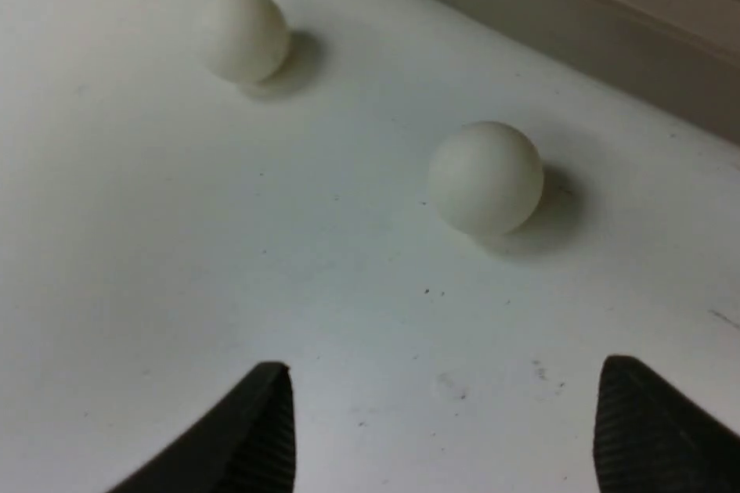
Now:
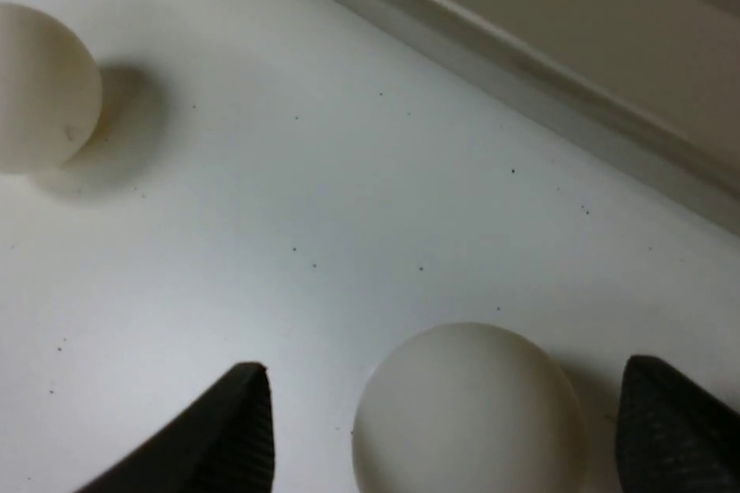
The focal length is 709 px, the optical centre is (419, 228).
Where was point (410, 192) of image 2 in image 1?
[462, 93]
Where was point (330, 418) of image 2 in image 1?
[415, 203]
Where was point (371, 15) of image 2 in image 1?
[442, 1]
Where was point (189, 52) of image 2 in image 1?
[334, 25]
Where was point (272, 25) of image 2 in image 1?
[383, 9]
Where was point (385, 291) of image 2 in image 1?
[446, 142]
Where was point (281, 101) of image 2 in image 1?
[388, 49]
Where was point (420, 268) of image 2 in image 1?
[466, 130]
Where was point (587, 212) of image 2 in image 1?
[562, 99]
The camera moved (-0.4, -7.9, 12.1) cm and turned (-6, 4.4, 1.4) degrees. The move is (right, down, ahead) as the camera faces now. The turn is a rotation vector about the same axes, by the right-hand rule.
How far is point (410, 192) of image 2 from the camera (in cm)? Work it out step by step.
In image 1: (462, 93)
Lens distortion: small
Corrected for the turn = (462, 93) rotated by (6, -4.4, -1.4) degrees = (404, 14)
Shift in y = 14 - 192 = -178 px
Pixels from centre = 14 - 228 = -214 px
Depth = (focal length * move down - pixels from centre * move ahead) / shift = (709 * (-7.9) - (-214) * 12.1) / (-178) = (-5601.1 - (-2589.4)) / (-178) = -3011.7 / (-178) = 16.9 cm
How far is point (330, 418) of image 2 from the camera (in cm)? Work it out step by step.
In image 1: (415, 203)
Lens distortion: small
Corrected for the turn = (415, 203) rotated by (6, -4.4, -1.4) degrees = (359, 129)
Shift in y = 129 - 418 = -289 px
Pixels from centre = 129 - 228 = -99 px
Depth = (focal length * move down - pixels from centre * move ahead) / shift = (709 * (-7.9) - (-99) * 12.1) / (-289) = (-5601.1 - (-1197.9)) / (-289) = -4403.2 / (-289) = 15.2 cm
